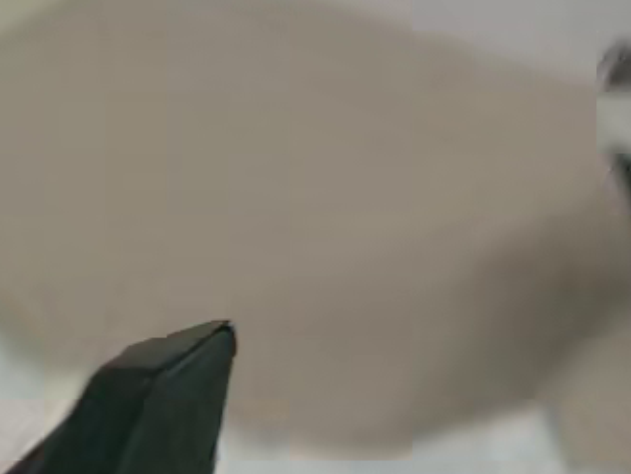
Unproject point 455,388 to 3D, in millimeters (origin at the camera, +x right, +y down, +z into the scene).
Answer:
(54, 58, 282)

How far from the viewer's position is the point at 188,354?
0.09m

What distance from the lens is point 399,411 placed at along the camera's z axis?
10.49 inches

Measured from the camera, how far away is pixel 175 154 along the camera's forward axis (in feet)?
1.28

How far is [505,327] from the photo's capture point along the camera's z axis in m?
0.32

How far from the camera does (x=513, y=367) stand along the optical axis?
30.0 centimetres

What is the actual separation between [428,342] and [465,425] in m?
0.04

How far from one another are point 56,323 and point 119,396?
209 millimetres

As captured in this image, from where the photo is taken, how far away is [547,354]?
1.025 feet

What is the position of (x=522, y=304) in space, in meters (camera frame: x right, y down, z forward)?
(0.096, 0.031, 0.341)

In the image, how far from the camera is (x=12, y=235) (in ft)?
1.02

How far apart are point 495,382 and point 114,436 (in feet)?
0.79

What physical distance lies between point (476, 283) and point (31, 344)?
19.0 cm

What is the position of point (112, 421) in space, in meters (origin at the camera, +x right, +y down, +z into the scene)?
(-0.019, 0.018, 0.073)

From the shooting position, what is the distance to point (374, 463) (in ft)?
0.78

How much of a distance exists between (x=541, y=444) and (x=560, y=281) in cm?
14.0

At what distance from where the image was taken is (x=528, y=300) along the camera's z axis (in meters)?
0.34

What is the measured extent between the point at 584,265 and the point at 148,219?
217mm
